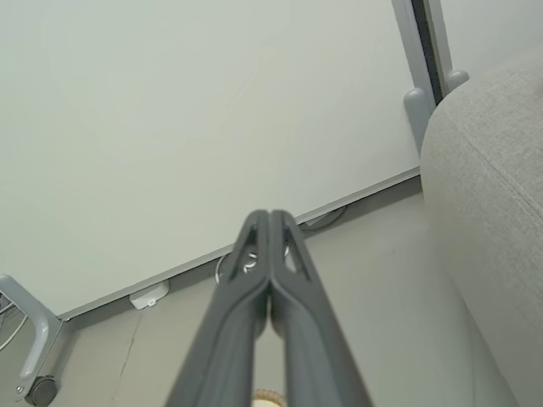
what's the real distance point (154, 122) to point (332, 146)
roughly 33.5 centimetres
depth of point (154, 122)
roughly 70.1 centimetres
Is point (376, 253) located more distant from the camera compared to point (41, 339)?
no
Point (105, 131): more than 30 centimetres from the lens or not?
yes
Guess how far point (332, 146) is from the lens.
roughly 75.1 centimetres
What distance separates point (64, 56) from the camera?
roughly 63.0 centimetres
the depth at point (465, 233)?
roughly 36.2 centimetres
